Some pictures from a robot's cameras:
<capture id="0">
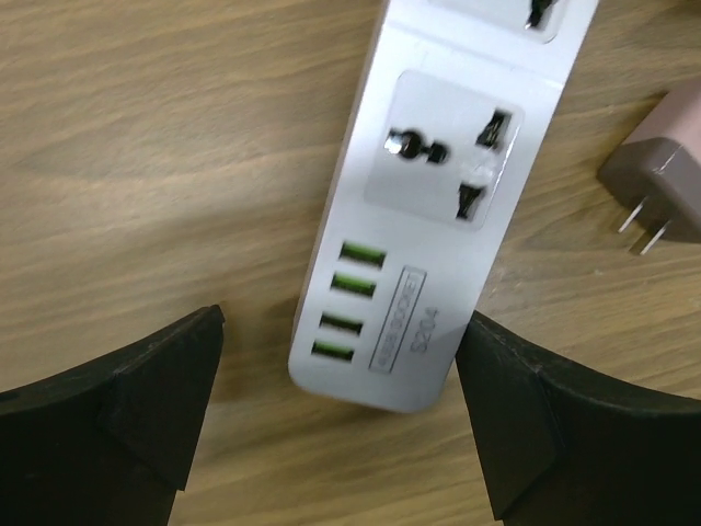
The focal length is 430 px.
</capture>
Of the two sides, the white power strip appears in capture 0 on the right.
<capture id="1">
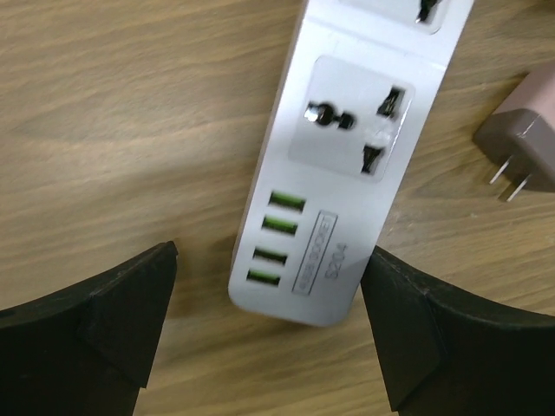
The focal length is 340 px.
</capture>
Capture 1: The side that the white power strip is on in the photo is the right.
